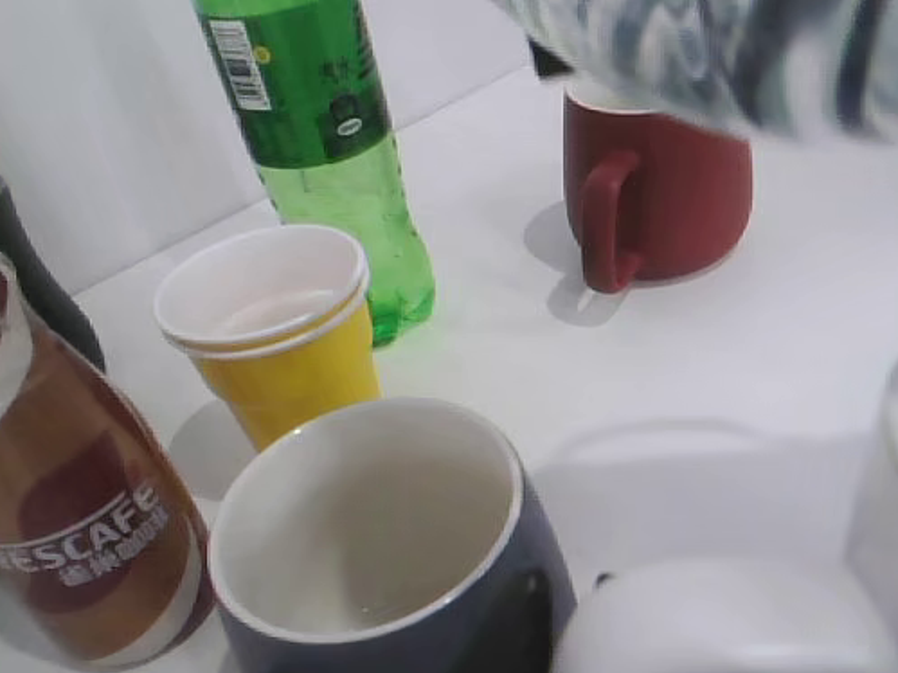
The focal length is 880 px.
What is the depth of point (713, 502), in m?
0.314
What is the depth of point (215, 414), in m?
0.387
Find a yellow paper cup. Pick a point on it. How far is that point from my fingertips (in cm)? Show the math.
Where the fingertips would meet: pixel (569, 661), depth: about 12.0 cm
Yellow paper cup: pixel (281, 330), depth: about 28.6 cm
Ahead = object depth - fingertip depth = 28.6 - 12.0 = 16.6 cm
Right of the fingertips: about -8.9 cm
Down from the fingertips: about -5.8 cm
Total distance = sqrt(ahead^2 + right^2 + down^2) = sqrt(16.6^2 + (-8.9)^2 + (-5.8)^2) = 19.7 cm
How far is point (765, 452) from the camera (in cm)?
33.0
